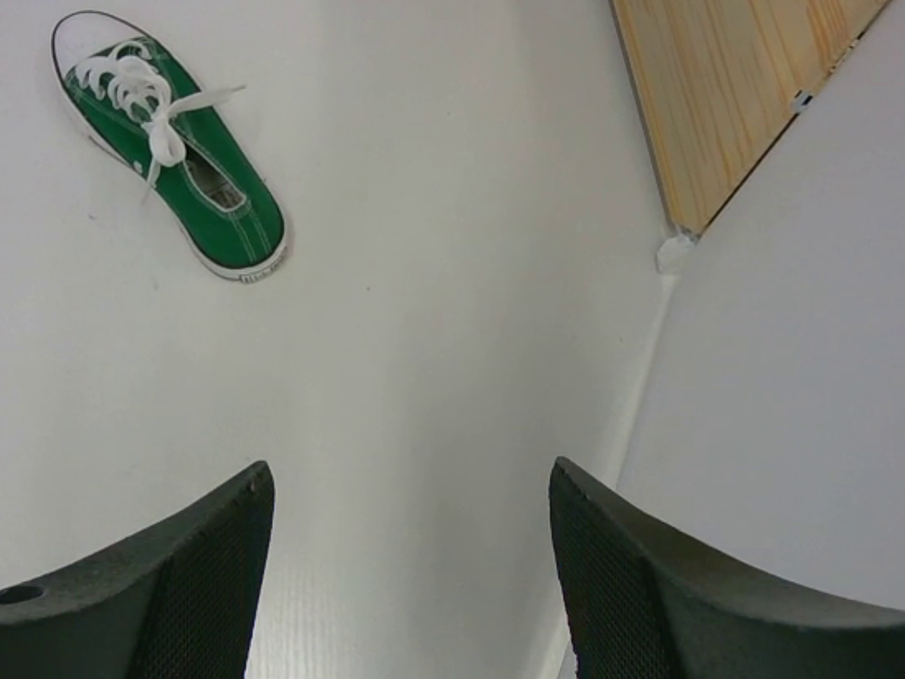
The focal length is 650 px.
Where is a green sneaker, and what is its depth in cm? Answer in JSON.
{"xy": [134, 99], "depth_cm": 42.6}
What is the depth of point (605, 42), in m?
0.542
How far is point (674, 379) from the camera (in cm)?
41.1
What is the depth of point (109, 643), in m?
0.070
